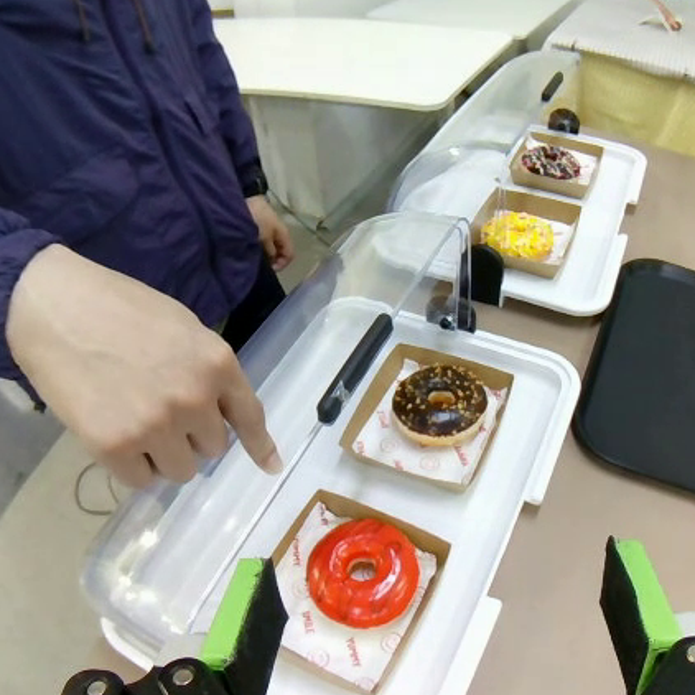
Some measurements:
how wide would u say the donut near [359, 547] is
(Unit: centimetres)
8.8
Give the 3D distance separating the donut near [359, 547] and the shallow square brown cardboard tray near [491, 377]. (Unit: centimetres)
23.5
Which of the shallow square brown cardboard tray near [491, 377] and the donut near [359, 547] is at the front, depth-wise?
donut
